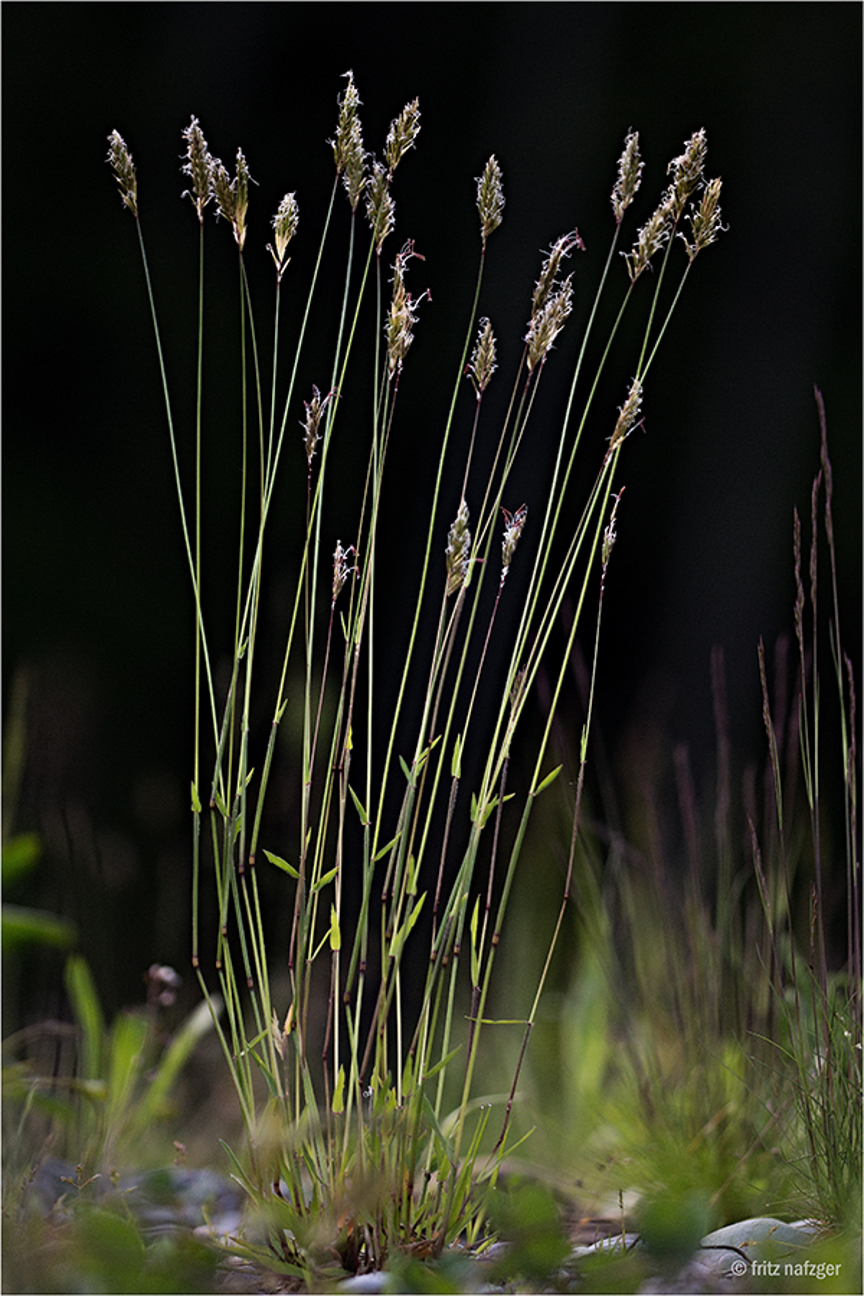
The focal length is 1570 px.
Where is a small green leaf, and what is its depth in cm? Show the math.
Position in the image: (474, 945)
Edge pixels: (474, 984), (478, 896)
Size in pixels = √((478 - 474)² + (984 - 896)²) = 88 px
Physical size ≈ 2.5 cm
Distance = focal length · physical size / size in pixels = 1570 · 2.5 / 88 = 44.6 cm
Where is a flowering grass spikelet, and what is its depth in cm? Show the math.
Position in the image: (350, 144)
Edge pixels: (347, 72), (353, 210)
Size in pixels = √((353 - 347)² + (210 - 72)²) = 138 px
Physical size ≈ 4.1 cm
Distance = focal length · physical size / size in pixels = 1570 · 4.1 / 138 = 46.6 cm
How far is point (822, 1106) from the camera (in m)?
0.480
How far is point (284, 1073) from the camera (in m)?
0.461
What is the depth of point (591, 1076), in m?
0.652
